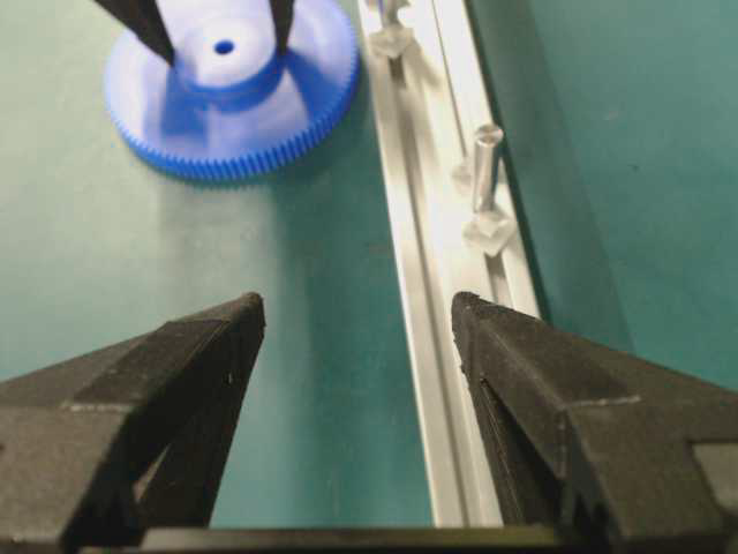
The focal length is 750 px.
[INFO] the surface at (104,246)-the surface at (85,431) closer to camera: The surface at (85,431)
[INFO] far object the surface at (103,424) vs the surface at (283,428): The surface at (283,428)
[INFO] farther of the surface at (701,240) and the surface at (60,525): The surface at (701,240)
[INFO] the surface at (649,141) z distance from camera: 0.402 metres
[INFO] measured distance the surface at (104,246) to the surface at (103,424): 0.337 metres
